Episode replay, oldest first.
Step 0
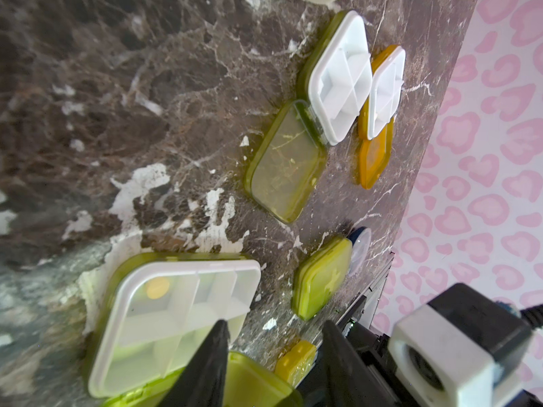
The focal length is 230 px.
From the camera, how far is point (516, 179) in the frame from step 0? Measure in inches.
Roughly 19.7 inches.
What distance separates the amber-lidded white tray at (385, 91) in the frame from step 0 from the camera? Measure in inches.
That's 8.5 inches.
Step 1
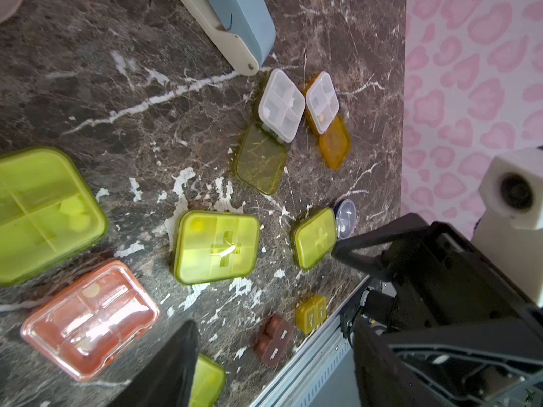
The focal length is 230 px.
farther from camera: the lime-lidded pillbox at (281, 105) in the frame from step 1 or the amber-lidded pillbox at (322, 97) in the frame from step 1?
Probably the amber-lidded pillbox.
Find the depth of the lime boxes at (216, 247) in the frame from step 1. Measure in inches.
Estimated at 9.4 inches.
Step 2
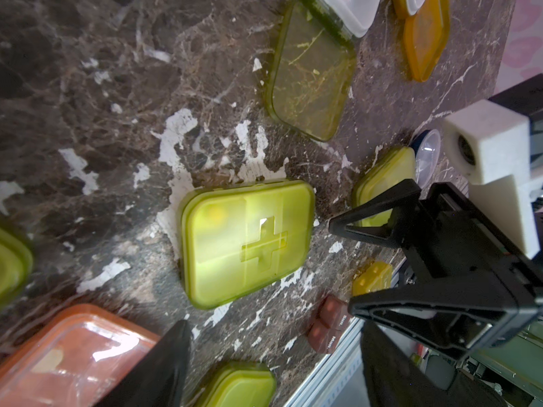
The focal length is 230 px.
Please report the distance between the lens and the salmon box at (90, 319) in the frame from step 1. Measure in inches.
Approximately 7.0 inches.
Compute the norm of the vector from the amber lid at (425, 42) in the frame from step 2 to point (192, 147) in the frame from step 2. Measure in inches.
~10.0 inches
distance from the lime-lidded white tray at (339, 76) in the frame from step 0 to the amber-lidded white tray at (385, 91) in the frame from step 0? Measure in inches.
It comes to 3.5 inches.
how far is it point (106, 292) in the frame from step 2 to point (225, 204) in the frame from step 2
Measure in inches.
Straight line: 3.0 inches.
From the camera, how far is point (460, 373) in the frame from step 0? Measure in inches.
Its depth is about 3.4 inches.
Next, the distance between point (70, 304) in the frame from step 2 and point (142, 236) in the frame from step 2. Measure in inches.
About 1.7 inches, straight-line.
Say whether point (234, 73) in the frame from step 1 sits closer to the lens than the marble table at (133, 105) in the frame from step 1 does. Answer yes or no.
no
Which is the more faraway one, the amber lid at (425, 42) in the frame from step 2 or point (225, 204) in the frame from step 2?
The amber lid at (425, 42) in the frame from step 2 is further.
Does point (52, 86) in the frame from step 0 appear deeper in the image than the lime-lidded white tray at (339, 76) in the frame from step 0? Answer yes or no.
no
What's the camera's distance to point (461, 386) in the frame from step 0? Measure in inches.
It's 3.3 inches away.
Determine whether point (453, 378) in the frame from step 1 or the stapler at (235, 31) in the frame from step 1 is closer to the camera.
I'd say point (453, 378) in the frame from step 1.
